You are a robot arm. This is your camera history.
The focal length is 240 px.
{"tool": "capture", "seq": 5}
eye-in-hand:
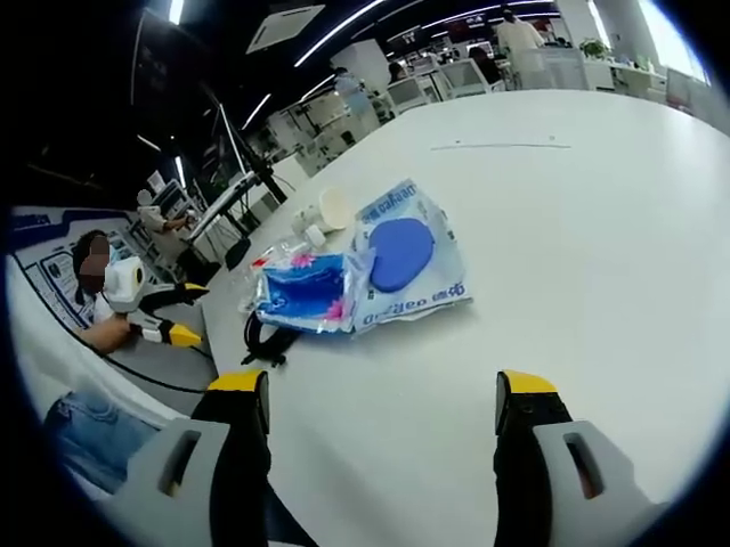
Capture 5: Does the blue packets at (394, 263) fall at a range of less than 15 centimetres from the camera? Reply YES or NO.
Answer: NO
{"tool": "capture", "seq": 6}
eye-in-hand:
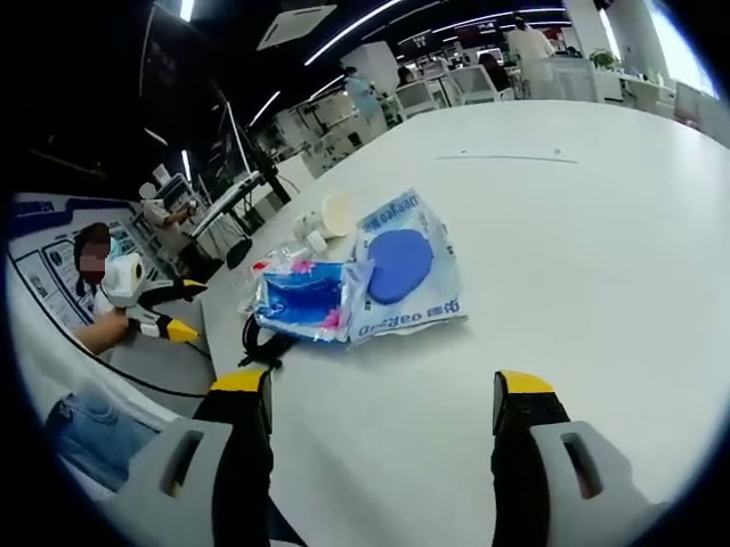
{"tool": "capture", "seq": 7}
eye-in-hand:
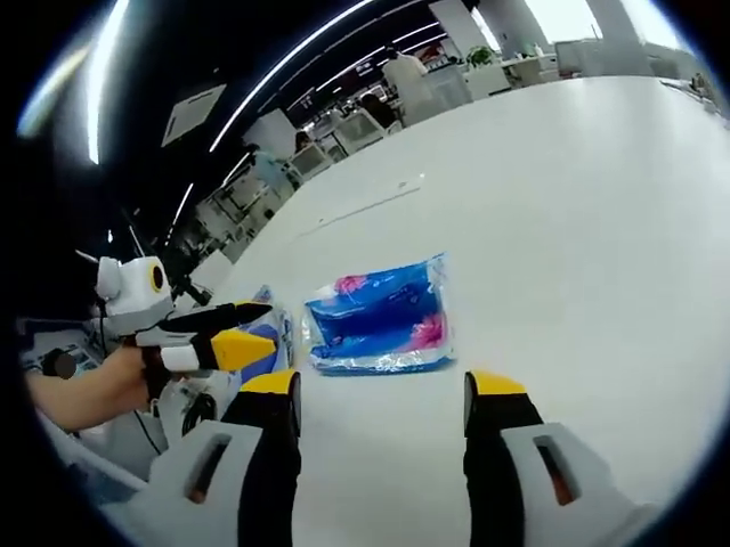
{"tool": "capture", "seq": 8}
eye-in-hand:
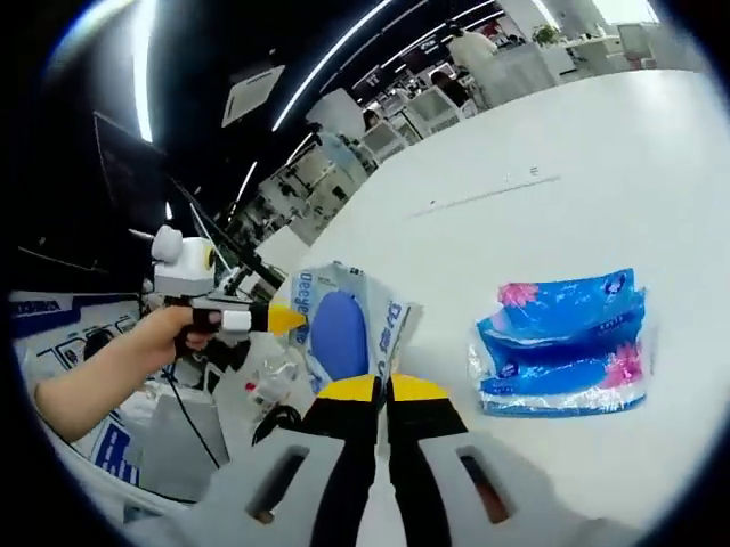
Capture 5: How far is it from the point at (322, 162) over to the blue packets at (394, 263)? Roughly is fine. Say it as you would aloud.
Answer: four hundred seventy-five centimetres
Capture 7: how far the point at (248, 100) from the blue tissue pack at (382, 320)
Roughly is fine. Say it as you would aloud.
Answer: five hundred eight centimetres
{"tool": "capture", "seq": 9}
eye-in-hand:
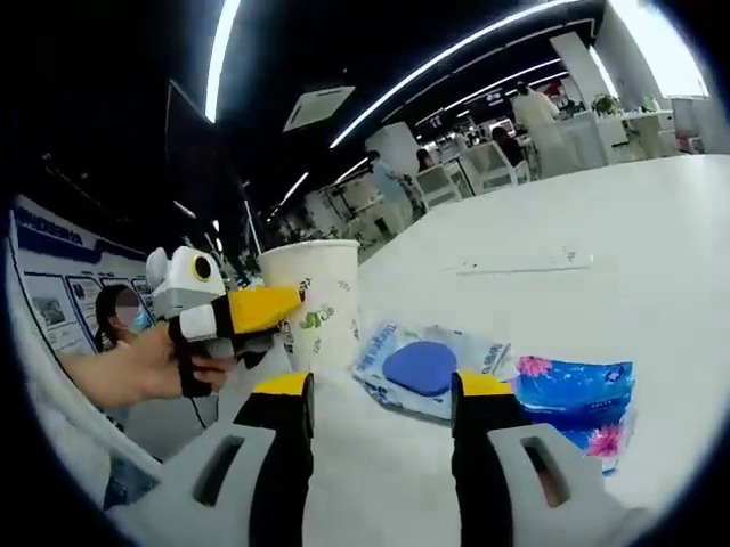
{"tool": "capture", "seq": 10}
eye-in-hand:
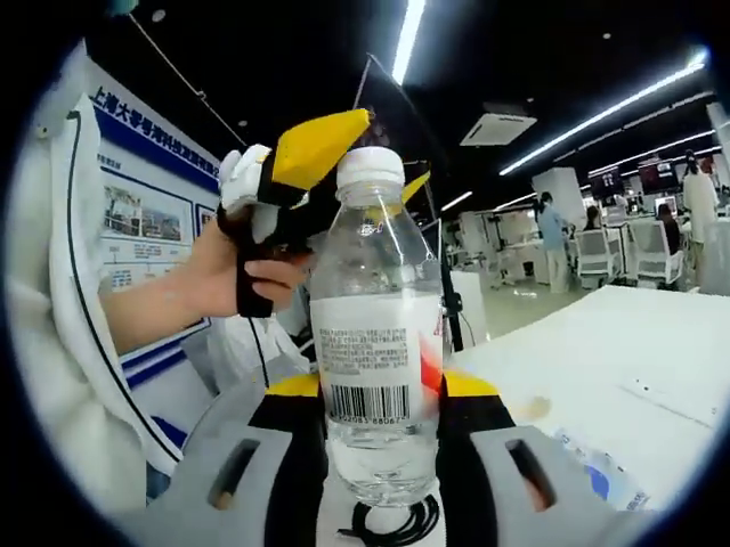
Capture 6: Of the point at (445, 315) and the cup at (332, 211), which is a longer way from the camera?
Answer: the cup at (332, 211)
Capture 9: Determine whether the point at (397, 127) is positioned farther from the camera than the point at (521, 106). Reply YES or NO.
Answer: YES
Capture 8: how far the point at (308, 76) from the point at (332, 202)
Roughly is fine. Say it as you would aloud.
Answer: two hundred sixty-five centimetres
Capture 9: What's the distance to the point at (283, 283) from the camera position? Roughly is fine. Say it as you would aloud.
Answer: fourteen centimetres
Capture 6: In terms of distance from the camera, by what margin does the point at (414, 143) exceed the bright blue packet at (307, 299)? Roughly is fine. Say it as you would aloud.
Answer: thirty-seven centimetres
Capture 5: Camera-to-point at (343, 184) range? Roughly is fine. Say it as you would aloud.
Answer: fifty-five centimetres
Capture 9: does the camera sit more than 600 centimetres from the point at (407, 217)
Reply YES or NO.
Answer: NO
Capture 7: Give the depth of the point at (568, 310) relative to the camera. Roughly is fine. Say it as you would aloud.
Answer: twelve centimetres
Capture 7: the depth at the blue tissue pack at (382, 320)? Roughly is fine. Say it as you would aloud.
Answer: nineteen centimetres
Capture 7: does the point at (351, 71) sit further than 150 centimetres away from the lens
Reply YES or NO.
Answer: YES
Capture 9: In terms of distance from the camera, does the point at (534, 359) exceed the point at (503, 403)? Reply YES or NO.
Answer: YES
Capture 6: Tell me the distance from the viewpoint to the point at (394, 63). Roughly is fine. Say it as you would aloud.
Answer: three hundred ninety-three centimetres
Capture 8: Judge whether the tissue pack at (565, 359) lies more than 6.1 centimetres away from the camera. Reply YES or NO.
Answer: YES
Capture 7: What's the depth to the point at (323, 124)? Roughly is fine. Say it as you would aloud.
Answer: three hundred fourteen centimetres
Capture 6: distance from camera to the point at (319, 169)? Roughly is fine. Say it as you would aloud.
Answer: four hundred forty-four centimetres
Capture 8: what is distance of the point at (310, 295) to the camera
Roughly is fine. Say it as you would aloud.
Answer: twenty-six centimetres
